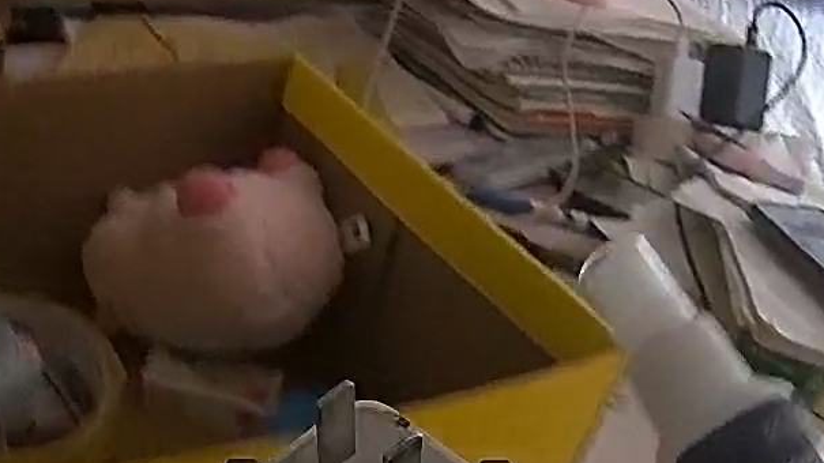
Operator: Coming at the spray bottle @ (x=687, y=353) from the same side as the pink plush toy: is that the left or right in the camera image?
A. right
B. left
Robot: B.
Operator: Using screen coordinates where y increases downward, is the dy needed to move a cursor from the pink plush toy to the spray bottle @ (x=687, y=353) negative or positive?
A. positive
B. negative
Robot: A.
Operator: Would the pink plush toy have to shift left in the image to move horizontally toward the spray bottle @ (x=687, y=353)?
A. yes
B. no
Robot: B.
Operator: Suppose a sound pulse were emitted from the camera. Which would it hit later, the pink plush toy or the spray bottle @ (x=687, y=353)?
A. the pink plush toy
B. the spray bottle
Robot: A.
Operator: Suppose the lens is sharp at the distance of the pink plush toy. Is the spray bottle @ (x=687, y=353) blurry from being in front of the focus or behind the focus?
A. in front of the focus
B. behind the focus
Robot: A.
